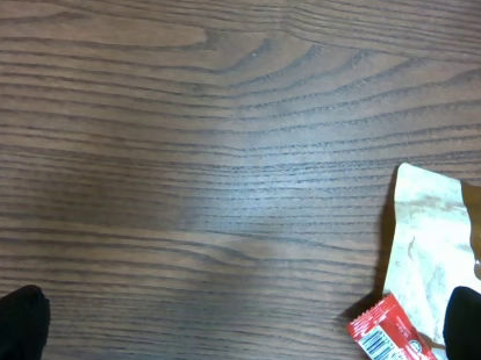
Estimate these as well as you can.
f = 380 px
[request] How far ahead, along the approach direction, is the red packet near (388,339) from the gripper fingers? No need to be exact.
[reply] Estimated 8 cm.
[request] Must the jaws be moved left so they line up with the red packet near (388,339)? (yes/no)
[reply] No
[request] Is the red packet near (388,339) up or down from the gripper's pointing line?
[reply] It's down in the gripper's frame.
